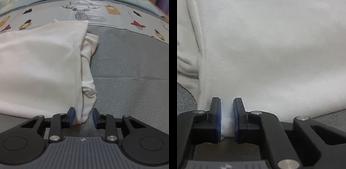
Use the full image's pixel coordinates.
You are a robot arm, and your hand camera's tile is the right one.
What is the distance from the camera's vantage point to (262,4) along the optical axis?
196mm

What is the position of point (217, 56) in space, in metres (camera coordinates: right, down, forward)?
(-0.035, -0.023, 0.168)

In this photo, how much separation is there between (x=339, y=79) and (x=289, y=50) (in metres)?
0.063

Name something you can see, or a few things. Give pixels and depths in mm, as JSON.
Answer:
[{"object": "white garment", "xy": [304, 9], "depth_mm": 211}]

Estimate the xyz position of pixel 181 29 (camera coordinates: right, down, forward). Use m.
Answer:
(-0.073, -0.049, 0.179)

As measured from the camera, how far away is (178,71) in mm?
189

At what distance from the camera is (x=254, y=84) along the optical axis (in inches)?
7.02

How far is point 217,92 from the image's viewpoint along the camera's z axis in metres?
0.167

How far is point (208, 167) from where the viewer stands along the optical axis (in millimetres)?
63

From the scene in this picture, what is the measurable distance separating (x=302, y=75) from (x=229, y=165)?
5.55 inches

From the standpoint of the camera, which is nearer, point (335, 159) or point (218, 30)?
point (335, 159)

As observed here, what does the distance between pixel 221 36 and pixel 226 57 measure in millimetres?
19

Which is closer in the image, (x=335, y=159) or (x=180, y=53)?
(x=335, y=159)

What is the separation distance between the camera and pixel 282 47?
0.612 ft

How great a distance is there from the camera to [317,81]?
197mm

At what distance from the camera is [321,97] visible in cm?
19.6

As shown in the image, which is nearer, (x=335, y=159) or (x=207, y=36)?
(x=335, y=159)
